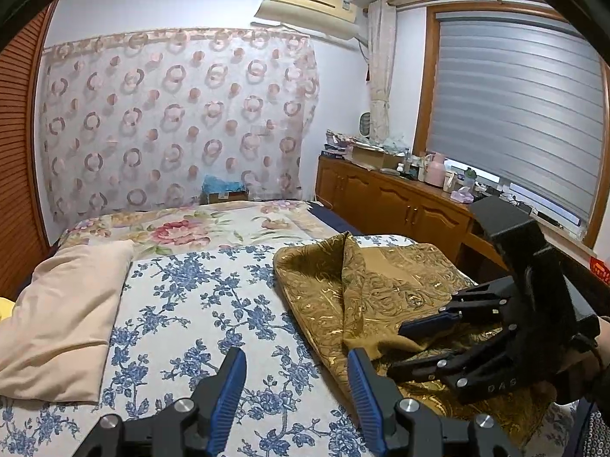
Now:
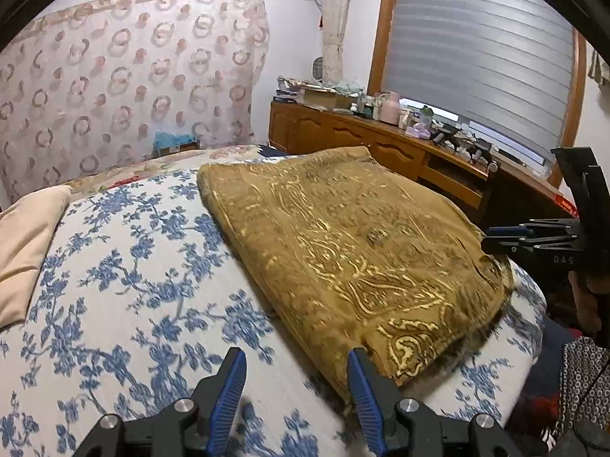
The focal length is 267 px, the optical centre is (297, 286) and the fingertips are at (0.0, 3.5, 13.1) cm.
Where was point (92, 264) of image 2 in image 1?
[175, 354]
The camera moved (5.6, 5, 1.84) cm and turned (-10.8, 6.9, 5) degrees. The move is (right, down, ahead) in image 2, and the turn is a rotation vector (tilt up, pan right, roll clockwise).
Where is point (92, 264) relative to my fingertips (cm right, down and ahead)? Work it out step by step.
Same point in image 1: (175, 354)
Lens distortion: too large to triangulate
Depth ≈ 18.8 cm
Right of the camera ≈ -18.4 cm
Down from the camera ≈ -1.9 cm
From the fingertips = (right, down, depth) − fingertips = (-18.4, -1.9, 18.8) − (0.0, 3.5, 13.1) = (-18.4, -5.4, 5.7) cm
If I closed now, would that point be between the fingertips? no
